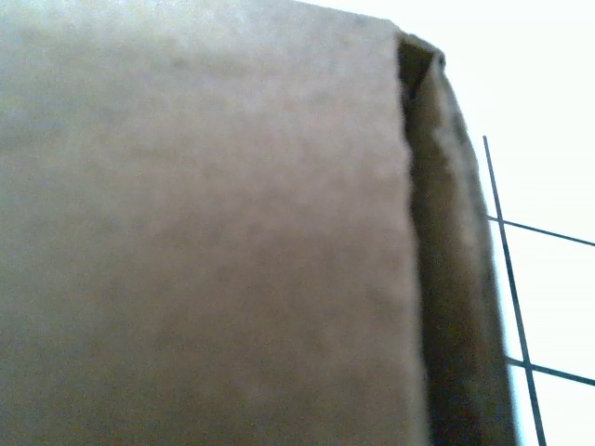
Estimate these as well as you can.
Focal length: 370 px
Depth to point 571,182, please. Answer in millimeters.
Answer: 287 millimeters
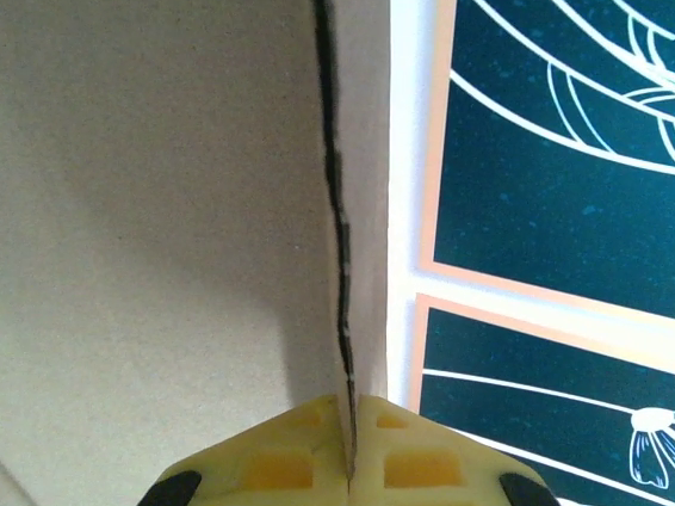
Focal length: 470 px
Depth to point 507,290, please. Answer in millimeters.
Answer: 327 millimeters
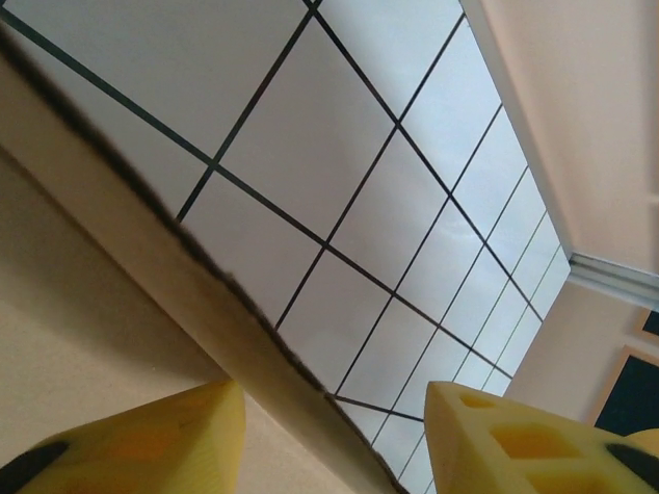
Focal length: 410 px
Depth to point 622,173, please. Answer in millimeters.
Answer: 432 millimeters
